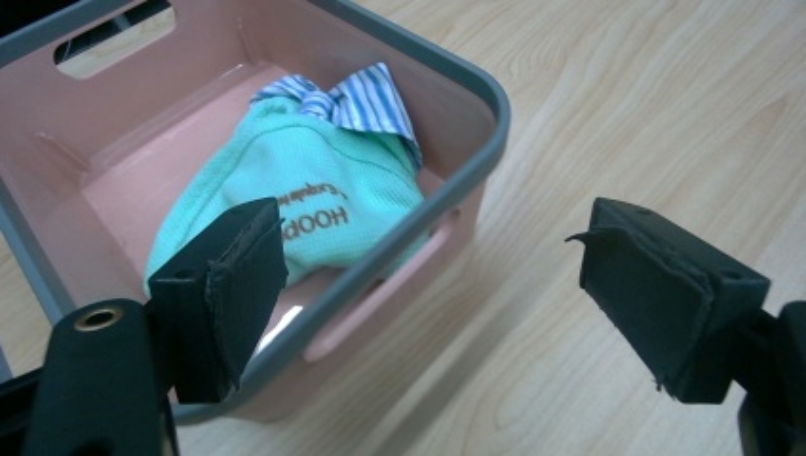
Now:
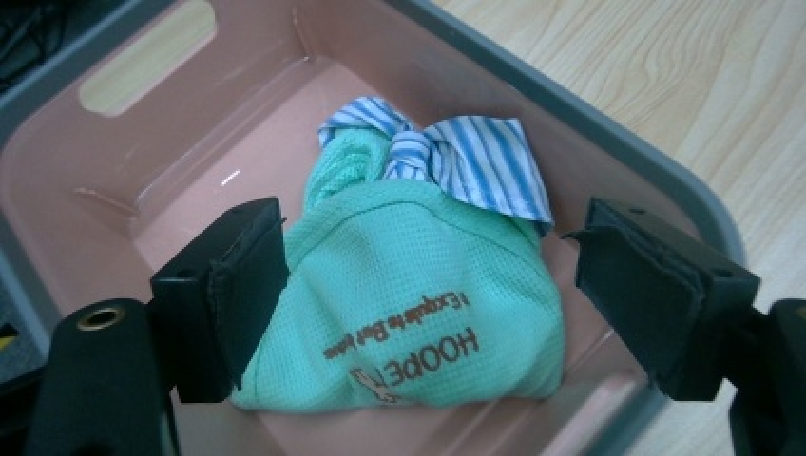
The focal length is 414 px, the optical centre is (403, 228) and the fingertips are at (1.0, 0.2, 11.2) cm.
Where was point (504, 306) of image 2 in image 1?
[380, 209]
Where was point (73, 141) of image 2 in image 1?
[41, 93]
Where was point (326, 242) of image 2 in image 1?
[240, 162]
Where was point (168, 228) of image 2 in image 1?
[113, 180]
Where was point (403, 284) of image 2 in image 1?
[291, 175]
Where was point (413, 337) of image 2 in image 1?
[294, 210]
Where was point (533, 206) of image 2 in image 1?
[396, 123]
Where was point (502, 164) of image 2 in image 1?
[375, 96]
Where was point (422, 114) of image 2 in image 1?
[329, 85]
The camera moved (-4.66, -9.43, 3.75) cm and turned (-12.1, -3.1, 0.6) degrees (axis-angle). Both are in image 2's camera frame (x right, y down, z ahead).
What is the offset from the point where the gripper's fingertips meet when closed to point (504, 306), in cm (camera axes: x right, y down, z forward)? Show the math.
Same point in image 1: (380, 209)
Lens distortion: small
With the camera's turn undone = (380, 209) rotated by (12.1, 3.1, -0.6) degrees = (401, 119)
Parallax in y = 119 − 306 = -187 px
Pixels from centre = 119 − 228 = -109 px
Depth = (focal length × move down − pixels from centre × move ahead) ÷ parallax = (414 × (-9.43) − (-109) × 3.75) ÷ (-187) = (-3904.02 − (-408.75)) ÷ (-187) = -3495.27 ÷ (-187) = 18.7 cm
Right of the camera = (x − centre x) × depth ÷ focal length = (504 − 403) × 18.7 ÷ 414 = 4.6 cm
Down from the camera = (y − centre y) × depth ÷ focal length = (306 − 228) × 18.7 ÷ 414 = 3.5 cm
From the fingertips = (right, down, depth) − fingertips = (4.6, 3.5, 18.7) − (1.0, 0.2, 11.2) = (3.6, 3.3, 7.5) cm
Between the fingers? no
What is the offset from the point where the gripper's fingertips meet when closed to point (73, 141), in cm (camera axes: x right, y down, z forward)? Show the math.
Same point in image 1: (41, 93)
Lens distortion: small
With the camera's turn undone = (41, 93) rotated by (12.1, 3.1, -0.6) degrees = (45, 1)
Parallax in y = 1 − 141 = -140 px
Pixels from centre = 1 − 228 = -227 px
Depth = (focal length × move down − pixels from centre × move ahead) ÷ parallax = (414 × (-9.43) − (-227) × 3.75) ÷ (-140) = (-3904.02 − (-851.25)) ÷ (-140) = -3052.77 ÷ (-140) = 21.8 cm
Right of the camera ≈ -17.6 cm
Down from the camera ≈ -4.6 cm
From the fingertips = (right, down, depth) − fingertips = (-17.6, -4.6, 21.8) − (1.0, 0.2, 11.2) = (-18.6, -4.8, 10.6) cm
Between the fingers? no
